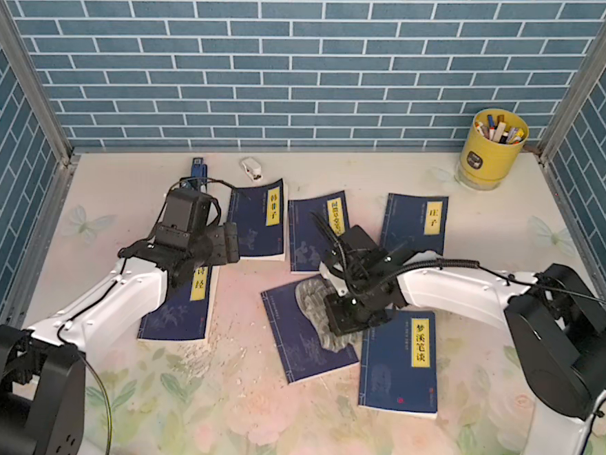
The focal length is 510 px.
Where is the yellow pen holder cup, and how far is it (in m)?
(489, 155), 1.087 m
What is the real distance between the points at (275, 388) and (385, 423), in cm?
19.2
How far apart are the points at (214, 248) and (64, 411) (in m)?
0.406
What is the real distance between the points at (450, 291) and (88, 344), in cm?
40.5
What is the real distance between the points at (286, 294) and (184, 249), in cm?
32.9
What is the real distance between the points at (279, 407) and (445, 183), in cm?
63.2
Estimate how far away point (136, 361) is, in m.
0.905
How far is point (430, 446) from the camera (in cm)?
81.7
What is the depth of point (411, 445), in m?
0.817
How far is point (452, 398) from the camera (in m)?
0.864
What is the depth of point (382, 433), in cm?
83.0
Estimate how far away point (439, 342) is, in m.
0.930
